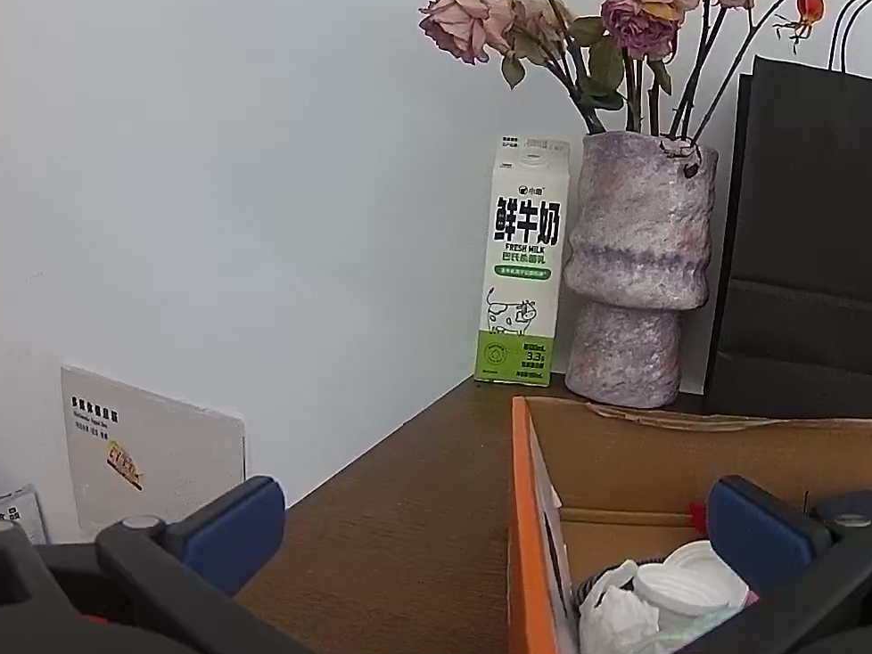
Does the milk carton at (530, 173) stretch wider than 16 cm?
no
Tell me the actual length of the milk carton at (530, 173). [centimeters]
It's about 23.1 cm long.
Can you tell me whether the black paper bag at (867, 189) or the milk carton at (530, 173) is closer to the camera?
The nearer one is the black paper bag.
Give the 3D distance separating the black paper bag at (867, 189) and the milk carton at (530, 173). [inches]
That's roughly 12.0 in.
